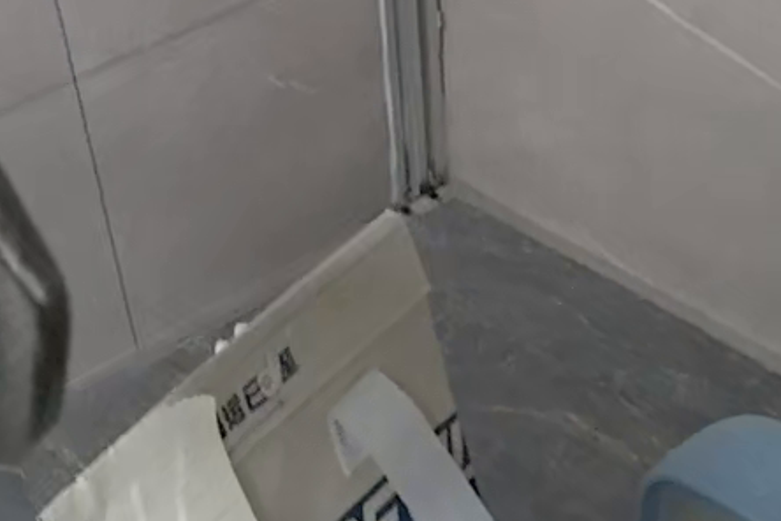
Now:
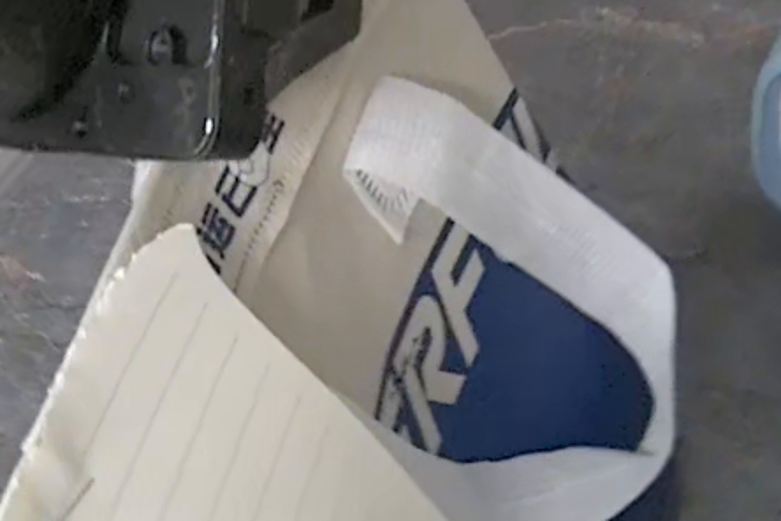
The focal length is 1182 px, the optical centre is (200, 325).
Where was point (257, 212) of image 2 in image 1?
[263, 413]
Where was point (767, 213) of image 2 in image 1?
out of view
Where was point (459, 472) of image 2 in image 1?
out of view
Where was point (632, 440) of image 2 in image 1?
out of view
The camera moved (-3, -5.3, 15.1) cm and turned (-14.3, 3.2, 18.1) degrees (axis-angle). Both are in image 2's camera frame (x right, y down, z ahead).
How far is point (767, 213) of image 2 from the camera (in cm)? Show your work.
In image 1: out of view, so can't triangulate
Depth by eye ≈ 48.3 cm
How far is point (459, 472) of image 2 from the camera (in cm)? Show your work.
In image 1: out of view, so can't triangulate
Depth by eye ≈ 30.4 cm
